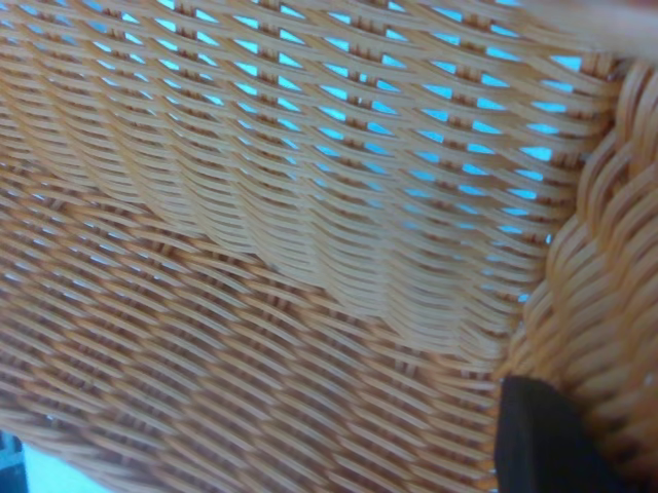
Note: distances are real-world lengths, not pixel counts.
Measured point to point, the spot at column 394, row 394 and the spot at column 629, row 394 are 10.0 cm apart.
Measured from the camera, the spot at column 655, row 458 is 8.7 cm away.
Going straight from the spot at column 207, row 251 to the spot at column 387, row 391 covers 7.9 cm.
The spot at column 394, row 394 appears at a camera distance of 18.8 cm.
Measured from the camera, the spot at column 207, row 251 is 21.9 cm away.
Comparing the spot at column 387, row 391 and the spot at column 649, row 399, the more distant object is the spot at column 387, row 391.
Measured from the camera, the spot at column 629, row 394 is 9.4 cm away.
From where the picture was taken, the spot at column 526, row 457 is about 9.1 cm away.
